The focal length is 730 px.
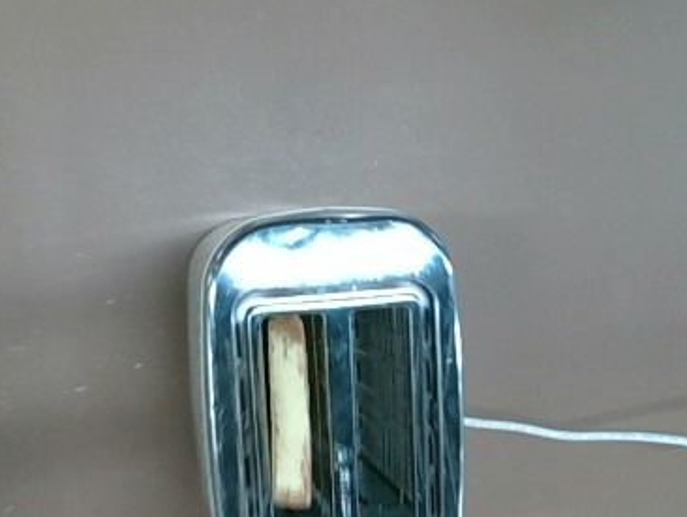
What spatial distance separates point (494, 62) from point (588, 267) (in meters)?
0.198

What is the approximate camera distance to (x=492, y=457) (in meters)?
0.645

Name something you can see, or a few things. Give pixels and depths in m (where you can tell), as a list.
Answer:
- white cord [663,438]
- toaster [329,414]: 0.421 m

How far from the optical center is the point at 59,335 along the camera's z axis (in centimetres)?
54.6

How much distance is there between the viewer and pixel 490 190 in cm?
63.8

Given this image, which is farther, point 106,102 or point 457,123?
point 457,123

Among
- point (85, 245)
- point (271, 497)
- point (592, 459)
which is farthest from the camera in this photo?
point (592, 459)

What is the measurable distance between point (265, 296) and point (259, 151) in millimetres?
211

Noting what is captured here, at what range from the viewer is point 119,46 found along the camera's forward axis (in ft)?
1.819

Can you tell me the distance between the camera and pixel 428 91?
62.1 centimetres

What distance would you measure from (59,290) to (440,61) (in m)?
0.361

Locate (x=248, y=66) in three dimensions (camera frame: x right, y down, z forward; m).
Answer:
(-0.075, -0.150, 0.581)

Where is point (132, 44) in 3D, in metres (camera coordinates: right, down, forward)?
(-0.162, -0.163, 0.557)

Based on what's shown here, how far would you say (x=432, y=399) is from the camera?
1.453ft

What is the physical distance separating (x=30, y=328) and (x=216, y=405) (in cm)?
21.9

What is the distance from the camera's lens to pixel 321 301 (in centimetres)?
41.3

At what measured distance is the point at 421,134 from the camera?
620 mm
